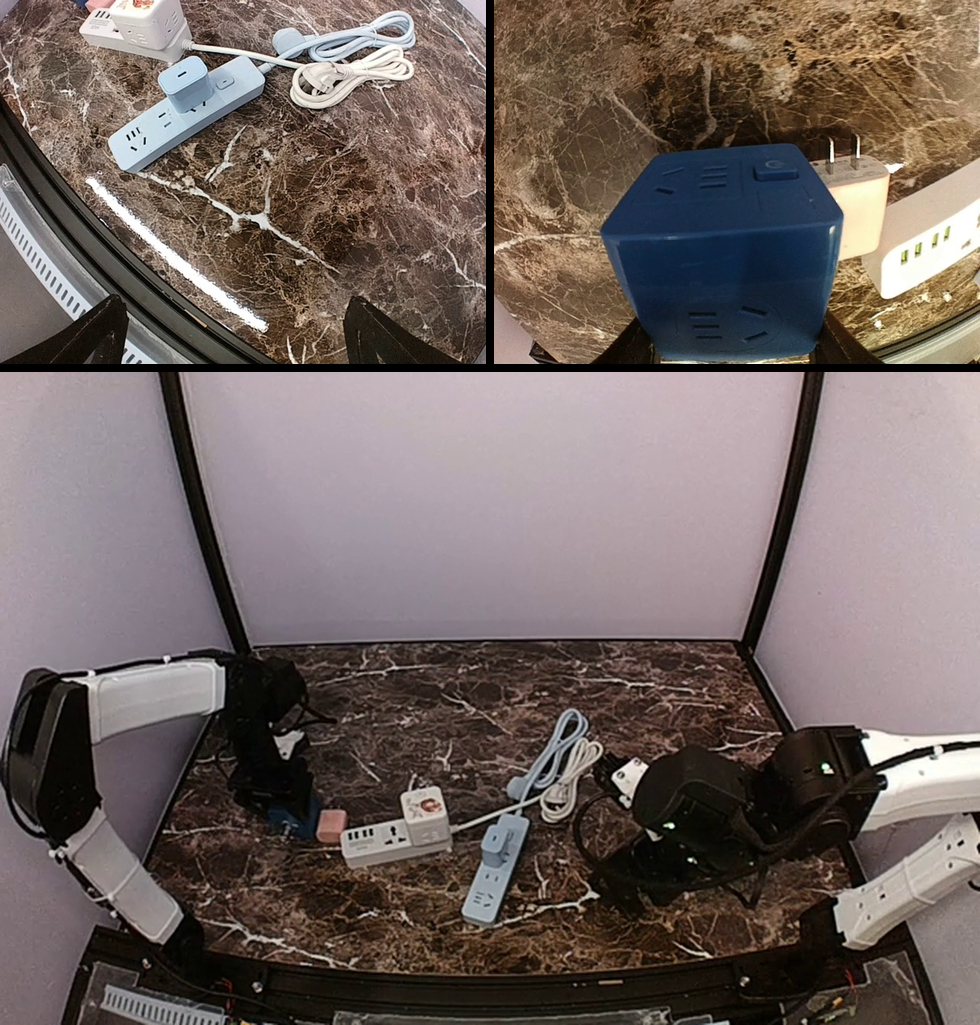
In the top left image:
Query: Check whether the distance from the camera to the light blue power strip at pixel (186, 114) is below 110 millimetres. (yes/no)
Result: no
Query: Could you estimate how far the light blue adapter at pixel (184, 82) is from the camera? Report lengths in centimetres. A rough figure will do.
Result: 21 centimetres, roughly.
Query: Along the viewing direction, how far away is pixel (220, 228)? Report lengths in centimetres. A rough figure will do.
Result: About 26 centimetres.
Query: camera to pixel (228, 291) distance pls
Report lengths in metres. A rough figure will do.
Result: Around 0.25 metres.
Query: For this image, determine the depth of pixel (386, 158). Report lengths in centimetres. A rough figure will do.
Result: It's 26 centimetres away.
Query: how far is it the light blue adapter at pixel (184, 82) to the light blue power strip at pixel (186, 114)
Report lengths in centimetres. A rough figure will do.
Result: They're about 4 centimetres apart.
